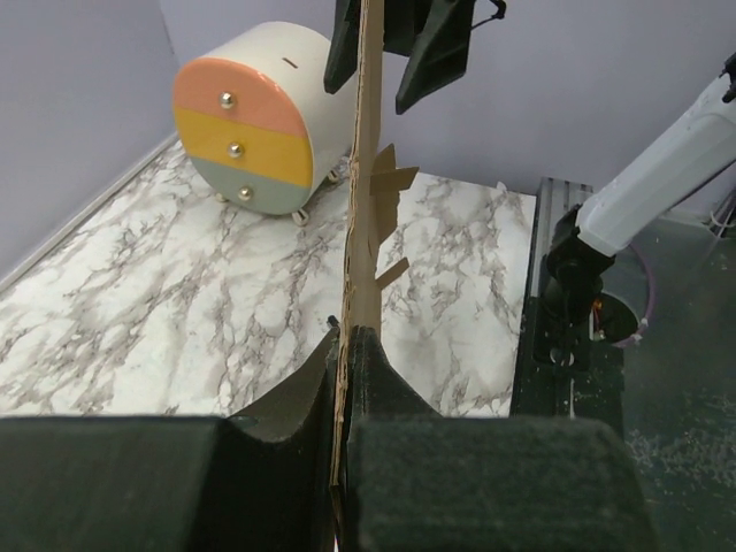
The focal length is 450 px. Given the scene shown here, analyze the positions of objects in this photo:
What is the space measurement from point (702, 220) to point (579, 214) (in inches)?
15.58

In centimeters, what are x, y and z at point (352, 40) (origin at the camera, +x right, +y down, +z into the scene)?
(-1.6, -18.9, 35.1)

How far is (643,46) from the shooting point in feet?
2.085

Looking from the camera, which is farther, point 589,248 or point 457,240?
point 457,240

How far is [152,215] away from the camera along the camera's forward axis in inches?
29.50

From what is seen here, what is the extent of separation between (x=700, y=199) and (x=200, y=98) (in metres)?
0.810

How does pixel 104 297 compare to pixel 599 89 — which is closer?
pixel 104 297

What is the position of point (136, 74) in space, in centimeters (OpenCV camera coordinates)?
(-42.6, -37.6, 80.6)

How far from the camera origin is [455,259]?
70.0 centimetres

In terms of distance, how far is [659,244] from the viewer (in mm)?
732

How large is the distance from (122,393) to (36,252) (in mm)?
318

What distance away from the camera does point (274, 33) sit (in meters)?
0.638

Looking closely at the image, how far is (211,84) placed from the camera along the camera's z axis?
592 mm

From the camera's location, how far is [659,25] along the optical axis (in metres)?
0.613

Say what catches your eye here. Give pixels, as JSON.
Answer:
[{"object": "paper box", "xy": [366, 173]}]

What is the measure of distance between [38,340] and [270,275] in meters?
0.310

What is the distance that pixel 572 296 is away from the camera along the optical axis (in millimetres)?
572

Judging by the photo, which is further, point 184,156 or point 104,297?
point 184,156
